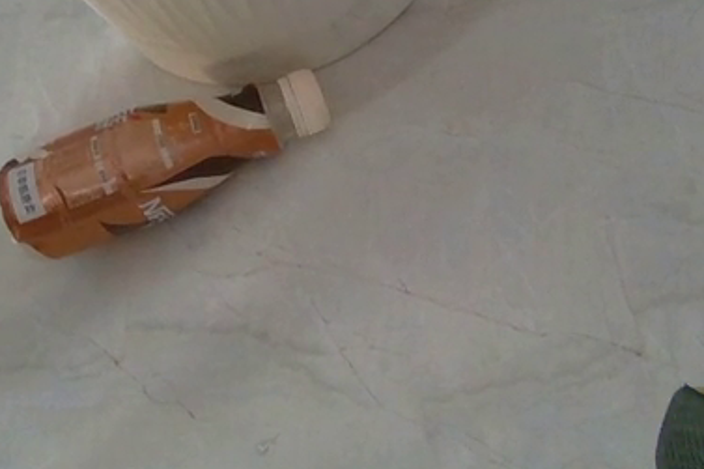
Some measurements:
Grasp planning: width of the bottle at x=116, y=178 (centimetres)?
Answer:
Looks like 5.4cm.
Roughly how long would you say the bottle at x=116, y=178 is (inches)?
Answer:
It's 6.4in long.
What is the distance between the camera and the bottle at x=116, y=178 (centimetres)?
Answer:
Roughly 34.4cm.
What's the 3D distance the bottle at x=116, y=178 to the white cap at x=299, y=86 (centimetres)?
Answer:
I'd say 9.8cm.
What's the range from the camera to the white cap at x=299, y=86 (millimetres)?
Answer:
Maybe 358mm.
